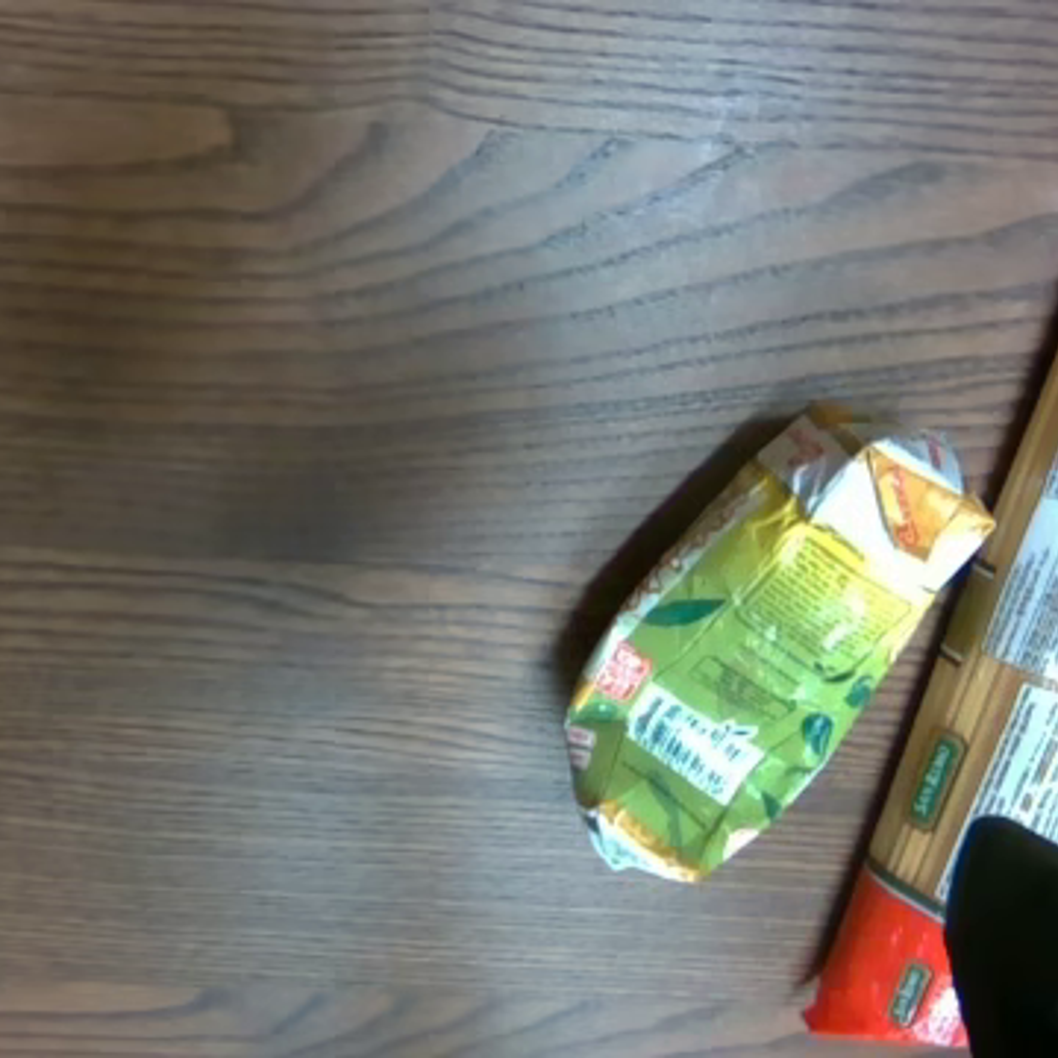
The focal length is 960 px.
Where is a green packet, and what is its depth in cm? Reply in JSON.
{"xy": [765, 621], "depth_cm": 24.4}
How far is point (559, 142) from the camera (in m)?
0.25
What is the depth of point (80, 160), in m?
0.25
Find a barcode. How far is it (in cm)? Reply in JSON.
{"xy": [706, 750], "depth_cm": 26.2}
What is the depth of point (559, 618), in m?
0.29
